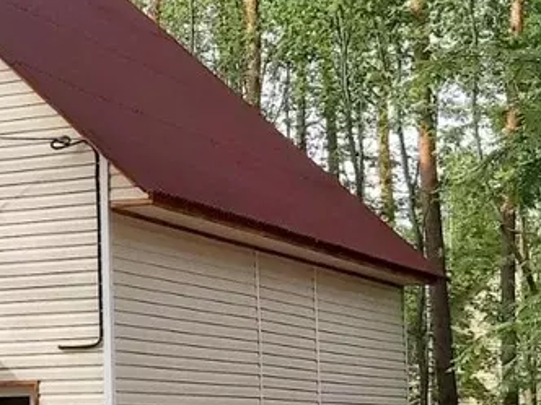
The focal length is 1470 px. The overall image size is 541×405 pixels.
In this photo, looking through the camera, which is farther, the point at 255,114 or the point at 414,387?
the point at 414,387

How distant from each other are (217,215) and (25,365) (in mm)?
1994

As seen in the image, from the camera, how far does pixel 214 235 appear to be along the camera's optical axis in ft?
42.8

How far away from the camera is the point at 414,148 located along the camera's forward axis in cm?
2820

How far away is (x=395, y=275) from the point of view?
1721 centimetres

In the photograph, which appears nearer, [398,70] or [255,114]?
[255,114]

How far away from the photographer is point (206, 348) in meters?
12.9

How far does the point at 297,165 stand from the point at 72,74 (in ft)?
17.3

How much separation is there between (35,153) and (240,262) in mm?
2967

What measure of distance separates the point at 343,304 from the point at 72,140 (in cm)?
585

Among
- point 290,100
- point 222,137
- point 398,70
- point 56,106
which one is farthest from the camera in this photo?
point 290,100

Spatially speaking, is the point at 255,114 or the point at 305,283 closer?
the point at 305,283

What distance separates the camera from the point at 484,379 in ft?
84.9

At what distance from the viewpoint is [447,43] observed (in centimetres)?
2470

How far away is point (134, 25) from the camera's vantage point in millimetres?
17324

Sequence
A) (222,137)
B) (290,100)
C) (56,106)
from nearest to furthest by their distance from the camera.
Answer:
1. (56,106)
2. (222,137)
3. (290,100)

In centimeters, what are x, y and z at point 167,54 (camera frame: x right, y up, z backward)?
(-122, 175, -1741)

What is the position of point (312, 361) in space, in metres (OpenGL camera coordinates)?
(0.42, -1.64, -15.29)

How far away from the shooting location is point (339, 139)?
31346mm

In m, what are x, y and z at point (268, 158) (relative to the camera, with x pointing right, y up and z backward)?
(-0.03, 0.48, -16.29)

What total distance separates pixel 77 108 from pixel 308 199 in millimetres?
4879

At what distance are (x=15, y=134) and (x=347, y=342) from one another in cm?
605

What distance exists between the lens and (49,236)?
11.3m
